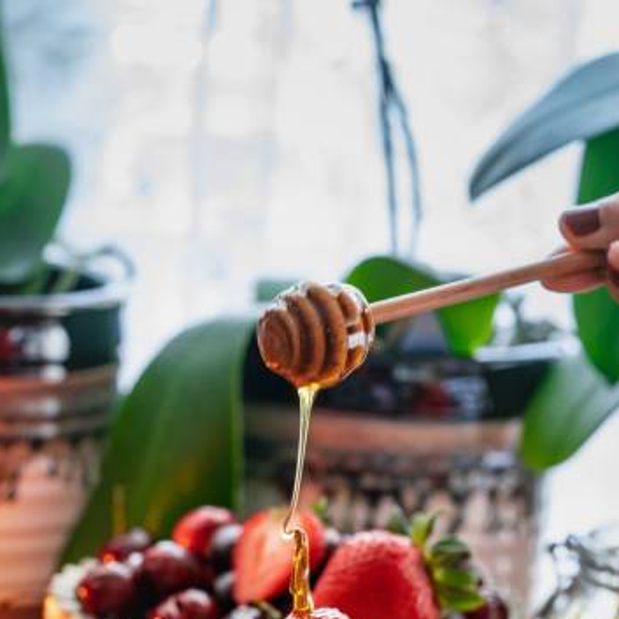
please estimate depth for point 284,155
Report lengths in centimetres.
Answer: approximately 129.0 centimeters
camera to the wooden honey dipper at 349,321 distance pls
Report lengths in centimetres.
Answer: approximately 75.5 centimeters
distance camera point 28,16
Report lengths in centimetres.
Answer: approximately 124.8 centimeters
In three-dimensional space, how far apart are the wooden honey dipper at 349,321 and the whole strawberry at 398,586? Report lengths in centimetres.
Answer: approximately 19.0 centimeters
